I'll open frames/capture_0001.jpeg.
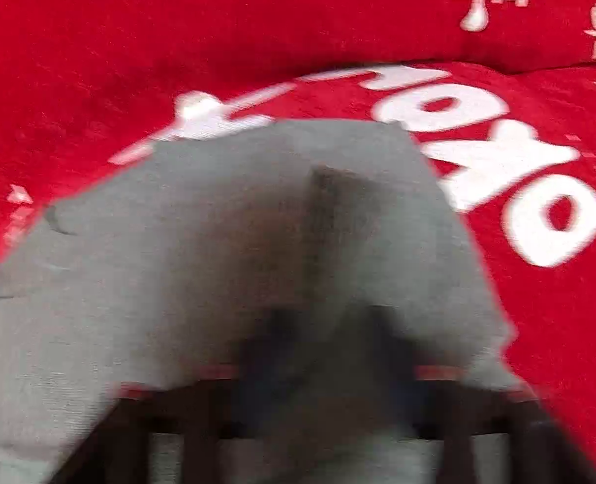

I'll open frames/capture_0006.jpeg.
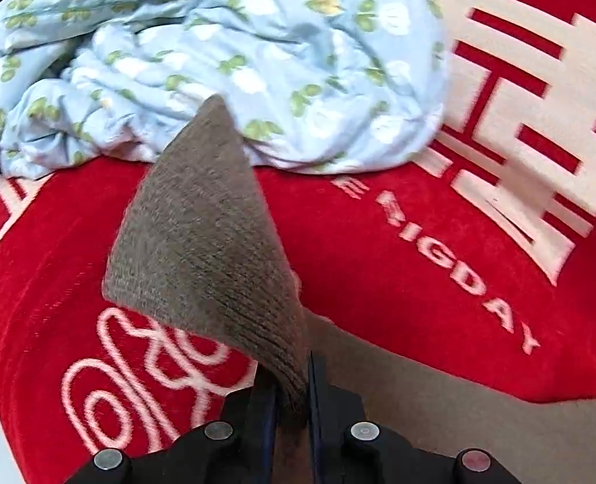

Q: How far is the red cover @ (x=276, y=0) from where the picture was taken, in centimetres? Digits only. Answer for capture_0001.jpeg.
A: 17.6
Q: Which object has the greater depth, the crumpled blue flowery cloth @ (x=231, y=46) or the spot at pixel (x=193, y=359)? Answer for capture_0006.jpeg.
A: crumpled blue flowery cloth @ (x=231, y=46)
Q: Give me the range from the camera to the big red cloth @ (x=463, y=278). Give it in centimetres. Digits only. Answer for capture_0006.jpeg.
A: 26.4
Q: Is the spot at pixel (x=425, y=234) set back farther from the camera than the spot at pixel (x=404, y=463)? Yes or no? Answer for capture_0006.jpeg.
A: Yes
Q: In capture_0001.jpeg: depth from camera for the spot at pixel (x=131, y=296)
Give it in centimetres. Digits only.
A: 15.3
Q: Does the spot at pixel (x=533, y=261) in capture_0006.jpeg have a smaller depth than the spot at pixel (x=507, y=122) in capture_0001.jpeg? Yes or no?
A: No
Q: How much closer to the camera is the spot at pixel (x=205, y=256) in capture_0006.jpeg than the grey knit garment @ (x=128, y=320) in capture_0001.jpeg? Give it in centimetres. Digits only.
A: 5.8
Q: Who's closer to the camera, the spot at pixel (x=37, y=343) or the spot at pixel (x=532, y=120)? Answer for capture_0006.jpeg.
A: spot at pixel (x=37, y=343)
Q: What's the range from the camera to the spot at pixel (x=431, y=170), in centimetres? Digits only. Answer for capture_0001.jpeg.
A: 16.1
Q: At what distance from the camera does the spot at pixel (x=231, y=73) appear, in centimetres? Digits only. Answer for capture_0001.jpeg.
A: 23.2
